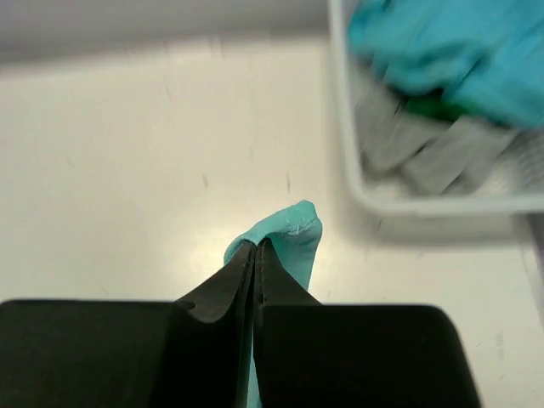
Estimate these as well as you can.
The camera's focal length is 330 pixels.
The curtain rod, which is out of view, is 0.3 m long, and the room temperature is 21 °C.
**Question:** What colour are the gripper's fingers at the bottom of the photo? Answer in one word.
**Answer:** Black

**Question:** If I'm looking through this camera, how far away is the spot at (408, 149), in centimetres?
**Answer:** 40.1

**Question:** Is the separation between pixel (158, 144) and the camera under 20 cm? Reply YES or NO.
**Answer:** NO

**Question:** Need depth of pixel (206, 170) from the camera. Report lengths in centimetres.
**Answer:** 47.9

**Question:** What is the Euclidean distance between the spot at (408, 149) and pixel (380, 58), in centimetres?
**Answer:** 12.3

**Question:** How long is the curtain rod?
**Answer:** The curtain rod is 0.3 m long.

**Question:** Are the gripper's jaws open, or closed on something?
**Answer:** Closed on something

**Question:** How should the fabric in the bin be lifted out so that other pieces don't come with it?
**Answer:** Pinch one piece and lift slowly

